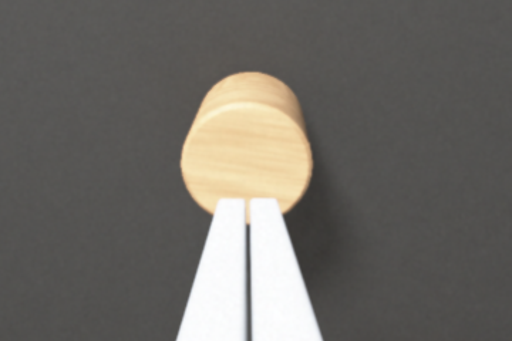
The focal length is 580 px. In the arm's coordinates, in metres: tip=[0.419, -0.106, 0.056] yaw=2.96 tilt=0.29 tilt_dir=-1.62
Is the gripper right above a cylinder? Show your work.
Cylinder: pixel (248, 145)
Where the gripper would land: (253, 156)
Gap right in the image ≈ -0.002 m
Gap up in the image ≈ 0.003 m
Image right, in the arm's axes = (cos(yaw), sin(yaw)) = (cos(2.96), sin(2.96)) = (-0.984, 0.181)
Image up, in the arm's axes = (-sin(yaw), cos(yaw)) = (-0.181, -0.984)
Move = gap right * image right + gap up * image up = -0.002 * (-0.984, 0.181) + 0.003 * (-0.181, -0.984) = (0.001, -0.003) m
Goal = tip + move = (0.419, -0.106) + (0.001, -0.003) = (0.420, -0.109) m
Length of the move = sqrt(0.001^2 + (-0.003)^2) = 0.003 m
Lined up (within 0.02 m)? 0.003 < 0.02, so yes
